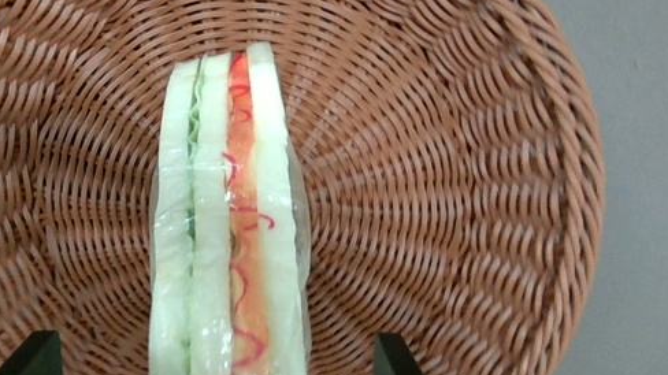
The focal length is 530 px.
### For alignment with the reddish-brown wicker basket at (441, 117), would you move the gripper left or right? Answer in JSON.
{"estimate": "right"}

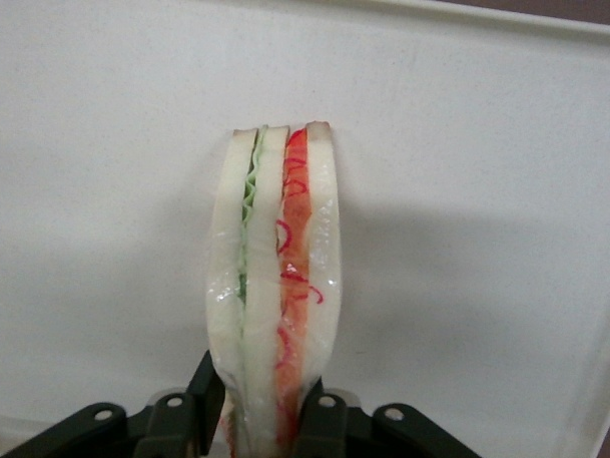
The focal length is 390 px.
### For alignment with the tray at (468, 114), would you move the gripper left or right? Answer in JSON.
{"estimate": "right"}

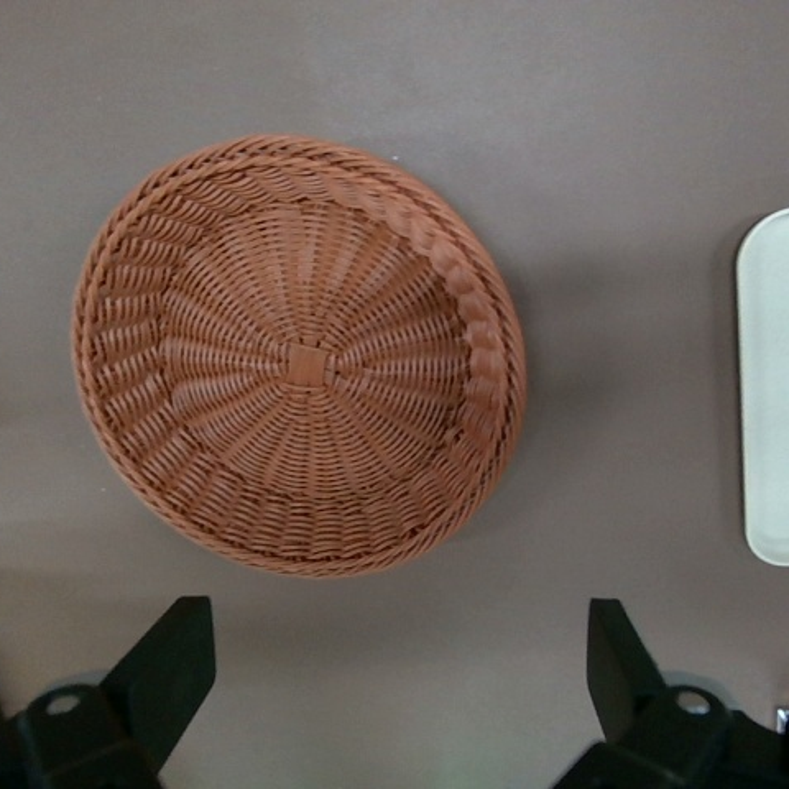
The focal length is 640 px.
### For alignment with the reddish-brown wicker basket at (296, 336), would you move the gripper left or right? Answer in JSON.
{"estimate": "left"}

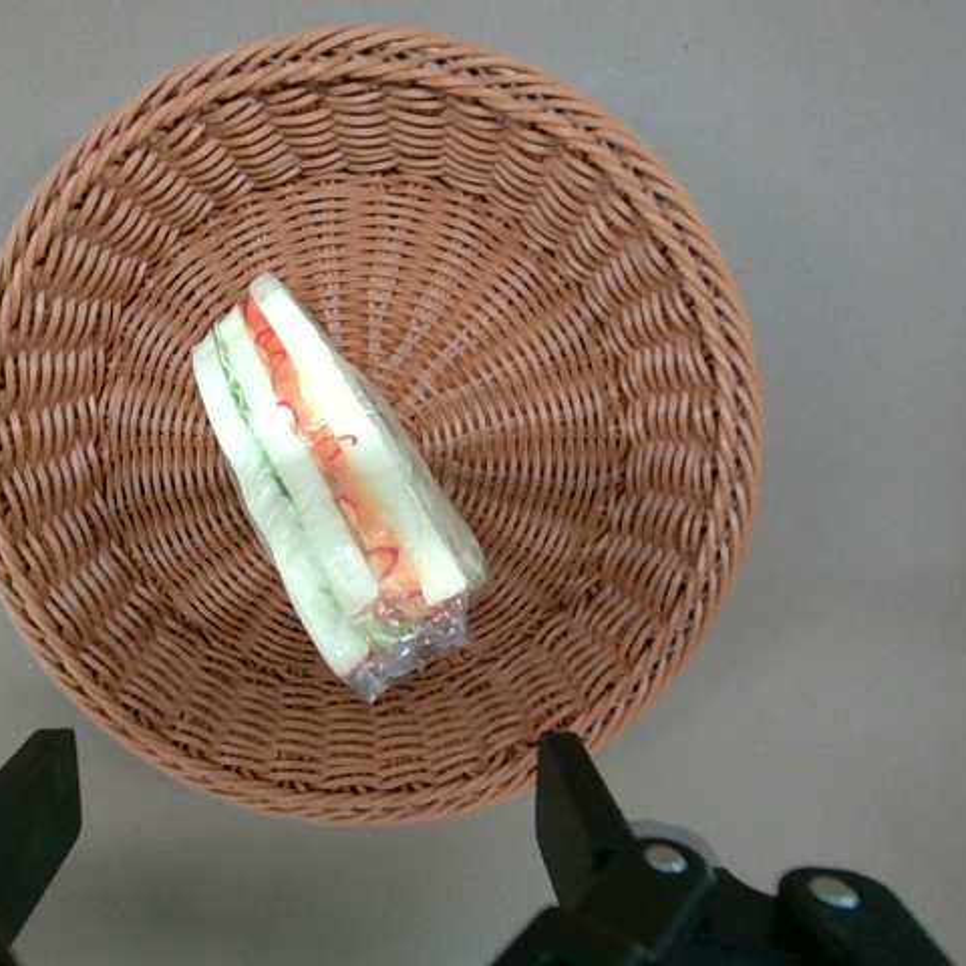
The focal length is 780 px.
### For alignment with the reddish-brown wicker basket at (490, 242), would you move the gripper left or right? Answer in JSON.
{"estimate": "right"}

